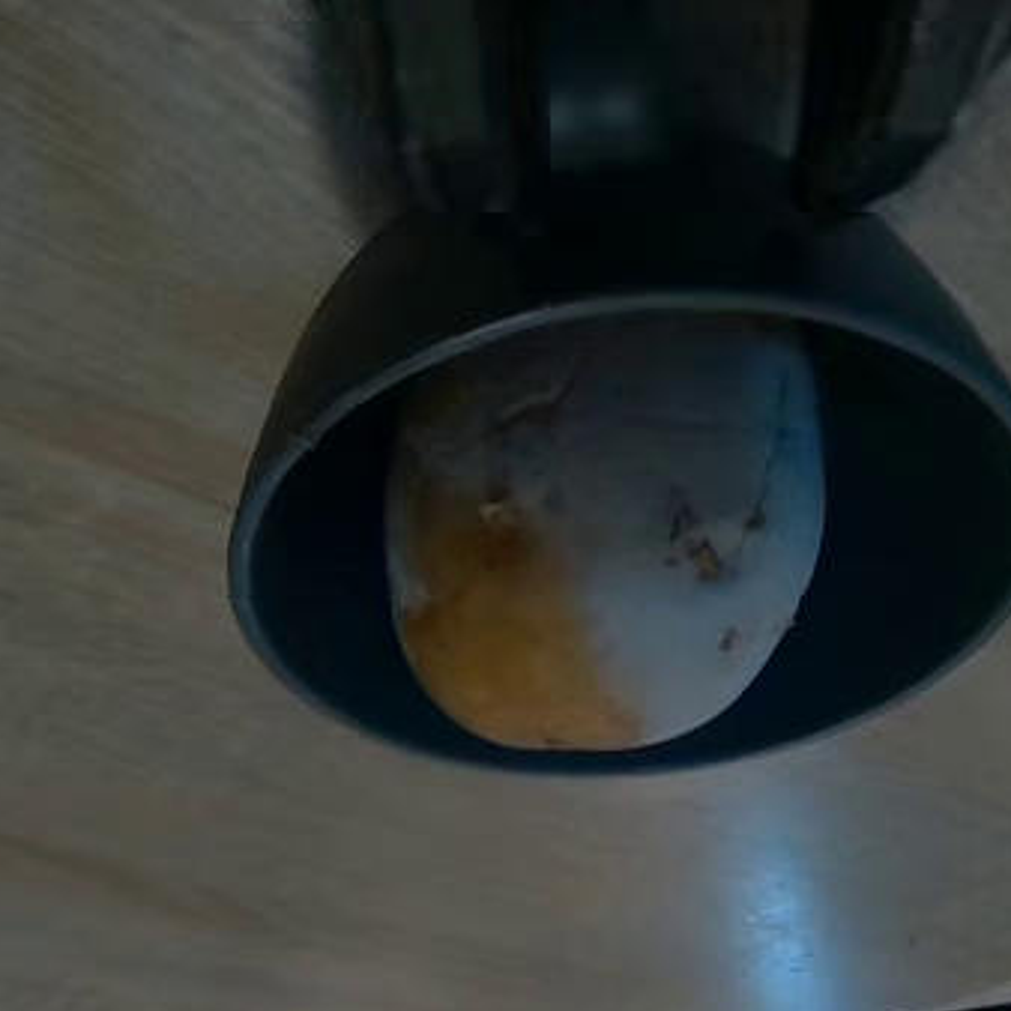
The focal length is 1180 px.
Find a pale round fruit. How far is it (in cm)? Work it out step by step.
Pixel: (605, 483)
Edges: (387, 532), (821, 532)
Span in pixels = 821 - 387 = 434 px
Actual span ≈ 4.7 cm
Depth = focal length · actual span / span in pixels = 1180 · 4.7 / 434 = 12.8 cm
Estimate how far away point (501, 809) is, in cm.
32.5
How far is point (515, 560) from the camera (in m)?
0.12
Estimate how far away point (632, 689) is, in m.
0.13
